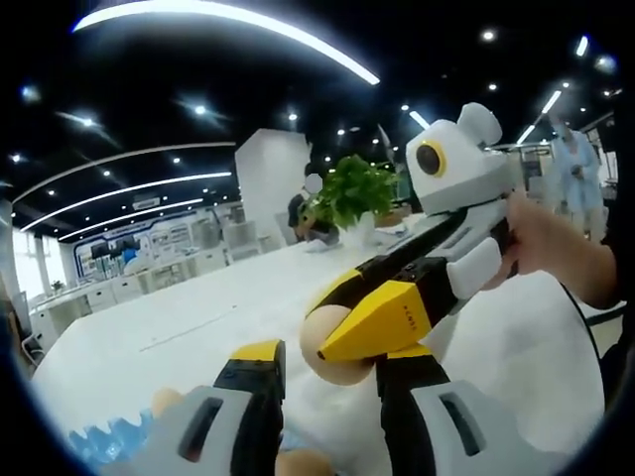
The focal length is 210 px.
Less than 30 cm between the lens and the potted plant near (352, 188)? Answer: no
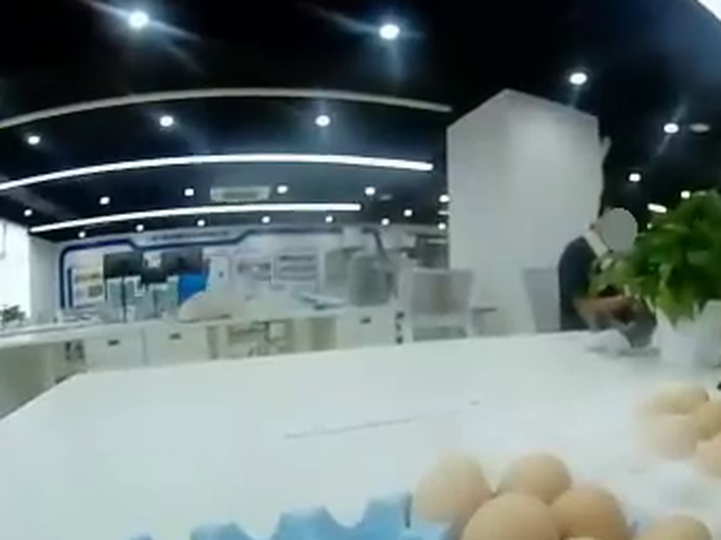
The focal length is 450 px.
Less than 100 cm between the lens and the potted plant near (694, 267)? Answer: yes
